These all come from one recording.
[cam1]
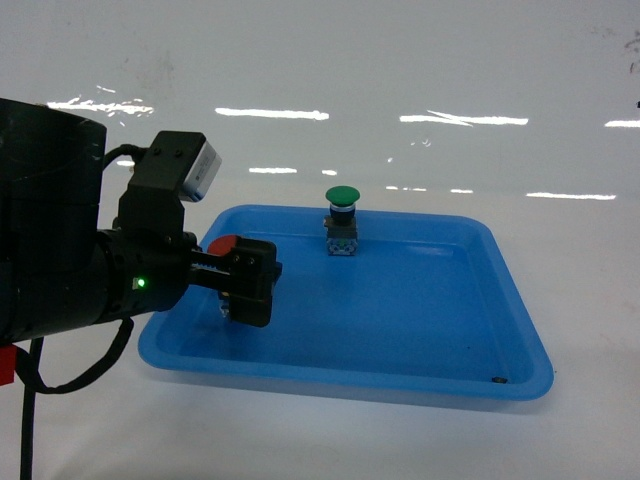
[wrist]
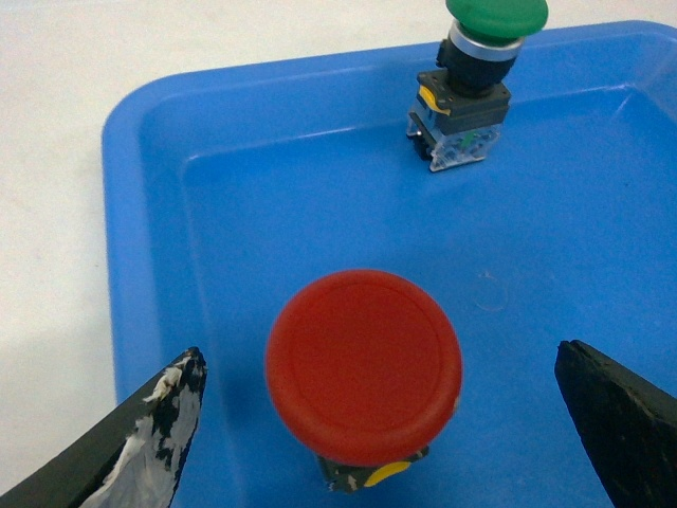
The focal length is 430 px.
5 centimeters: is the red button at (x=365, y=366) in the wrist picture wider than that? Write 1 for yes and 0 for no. 0
